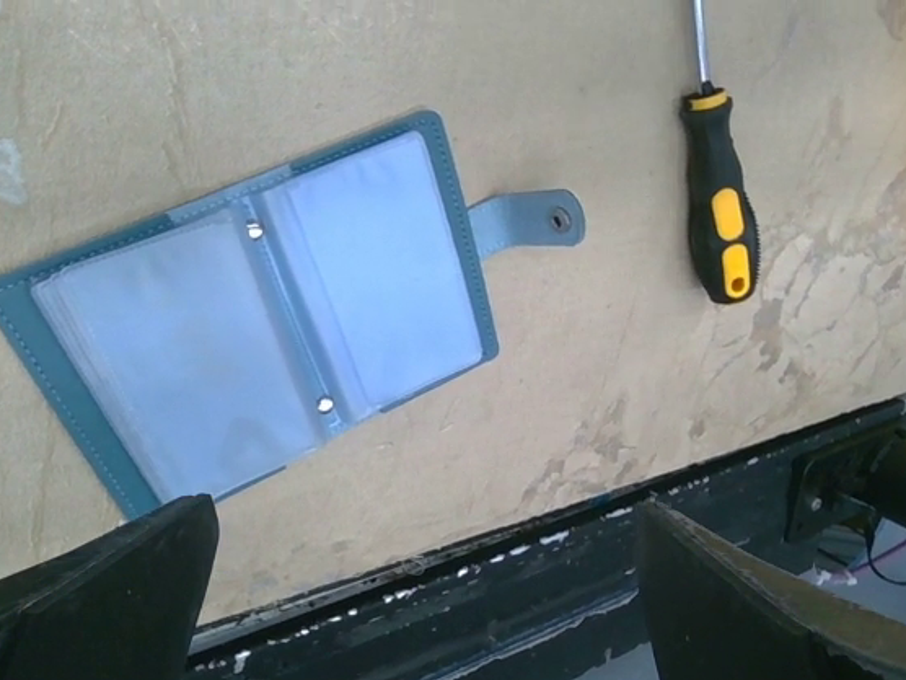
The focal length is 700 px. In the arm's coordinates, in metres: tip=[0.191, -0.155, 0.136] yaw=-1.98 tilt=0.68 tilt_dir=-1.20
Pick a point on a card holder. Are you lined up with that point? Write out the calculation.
Card holder: pixel (263, 317)
Going straight down, the gripper lands at: (262, 353)
Offset right in the image ~ 0.001 m
Offset up in the image ~ 0.012 m
Image right, in the arm's axes = (cos(yaw), sin(yaw)) = (cos(-1.98), sin(-1.98)) = (-0.398, -0.917)
Image up, in the arm's axes = (-sin(yaw), cos(yaw)) = (0.917, -0.398)
Move = offset right * image right + offset up * image up = 0.001 * (-0.398, -0.917) + 0.012 * (0.917, -0.398) = (0.011, -0.006) m
Goal = tip + move = (0.191, -0.155) + (0.011, -0.006) = (0.202, -0.161) m
Length of the move = sqrt(0.011**2 + (-0.006)**2) = 0.013 m
Lined up (within 0.02 m)? 0.013 < 0.02, so yes
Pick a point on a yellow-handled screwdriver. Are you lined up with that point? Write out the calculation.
Yellow-handled screwdriver: pixel (724, 235)
Going straight down, the gripper lands at: (262, 353)
Offset right in the image ~ 0.214 m
Offset up in the image ~ 0.027 m
Image right, in the arm's axes = (cos(yaw), sin(yaw)) = (cos(-1.98), sin(-1.98)) = (-0.398, -0.917)
Image up, in the arm's axes = (-sin(yaw), cos(yaw)) = (0.917, -0.398)
Move = offset right * image right + offset up * image up = 0.214 * (-0.398, -0.917) + 0.027 * (0.917, -0.398) = (-0.060, -0.207) m
Goal = tip + move = (0.191, -0.155) + (-0.060, -0.207) = (0.131, -0.362) m
Length of the move = sqrt((-0.060)**2 + (-0.207)**2) = 0.216 m
Lined up (within 0.02 m)? 0.216 >= 0.02, so no
